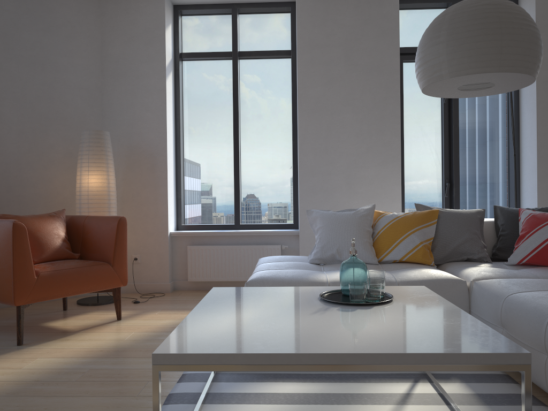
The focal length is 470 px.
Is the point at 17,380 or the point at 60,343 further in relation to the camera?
the point at 60,343

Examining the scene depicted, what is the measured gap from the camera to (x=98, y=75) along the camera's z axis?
471 centimetres

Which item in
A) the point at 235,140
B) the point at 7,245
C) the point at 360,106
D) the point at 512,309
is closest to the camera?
the point at 512,309

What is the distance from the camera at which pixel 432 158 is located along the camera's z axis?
5079mm

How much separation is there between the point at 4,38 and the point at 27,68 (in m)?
0.29

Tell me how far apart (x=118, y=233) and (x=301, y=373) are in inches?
73.9

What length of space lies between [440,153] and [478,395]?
3390 mm

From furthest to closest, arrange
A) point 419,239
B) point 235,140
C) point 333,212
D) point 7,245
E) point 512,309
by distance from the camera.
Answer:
point 235,140 → point 333,212 → point 419,239 → point 7,245 → point 512,309

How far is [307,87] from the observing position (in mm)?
4659

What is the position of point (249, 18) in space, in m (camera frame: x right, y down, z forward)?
(-0.26, -2.02, 5.14)

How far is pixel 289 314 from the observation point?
1851 millimetres

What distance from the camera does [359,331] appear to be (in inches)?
62.7

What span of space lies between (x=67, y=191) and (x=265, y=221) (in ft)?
6.56

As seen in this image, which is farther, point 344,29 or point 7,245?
point 344,29

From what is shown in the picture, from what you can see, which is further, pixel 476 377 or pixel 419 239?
pixel 419 239

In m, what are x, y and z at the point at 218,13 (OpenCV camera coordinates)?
(-0.61, -2.08, 5.15)

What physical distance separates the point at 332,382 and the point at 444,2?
4255 mm

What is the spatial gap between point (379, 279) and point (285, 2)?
3799 mm

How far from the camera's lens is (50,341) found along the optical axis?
3.08m

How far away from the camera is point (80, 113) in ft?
15.0

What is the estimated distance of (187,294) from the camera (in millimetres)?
4617

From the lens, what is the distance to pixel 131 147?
4724 mm

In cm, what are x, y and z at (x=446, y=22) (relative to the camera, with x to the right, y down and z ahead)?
(82, -88, 227)
